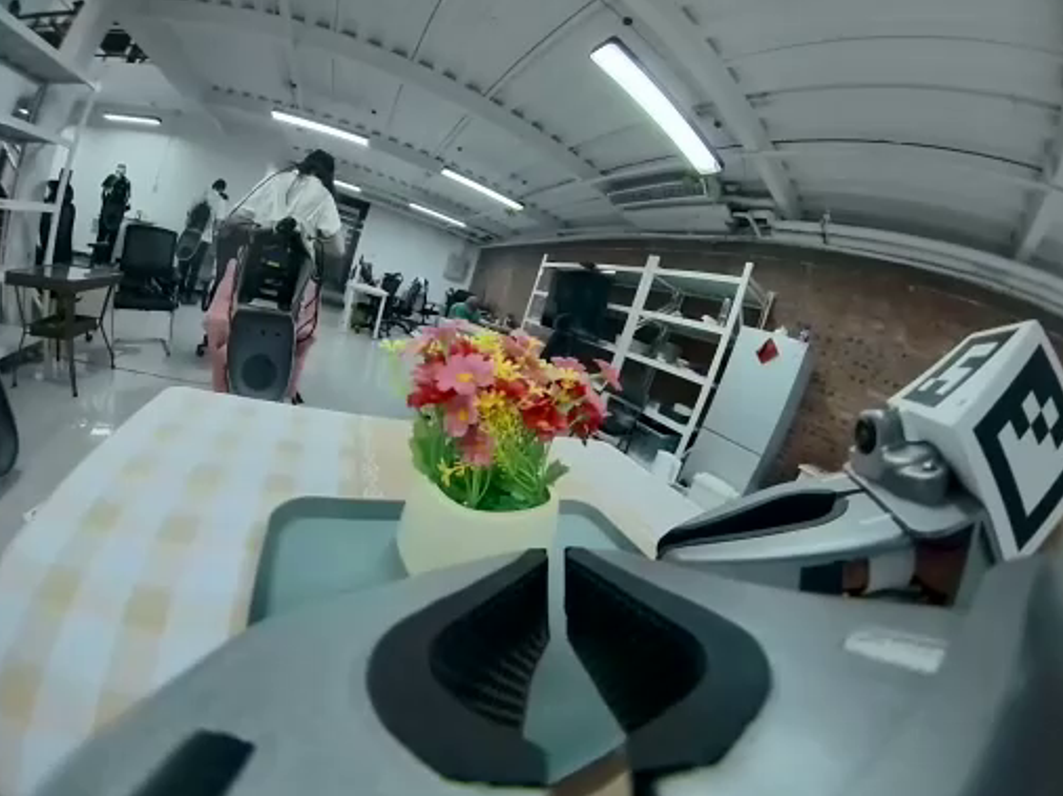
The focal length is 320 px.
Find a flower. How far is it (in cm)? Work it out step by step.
Pixel: (463, 374)
Edge pixels: (435, 373), (492, 373)
Size in pixels = 492 - 435 = 57 px
True size ≈ 3.2 cm
Distance from the camera = focal length × true size / size in pixels = 320 × 3.2 / 57 = 18.0 cm
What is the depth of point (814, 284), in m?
2.23
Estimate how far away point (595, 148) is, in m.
2.73
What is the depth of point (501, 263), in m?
5.59
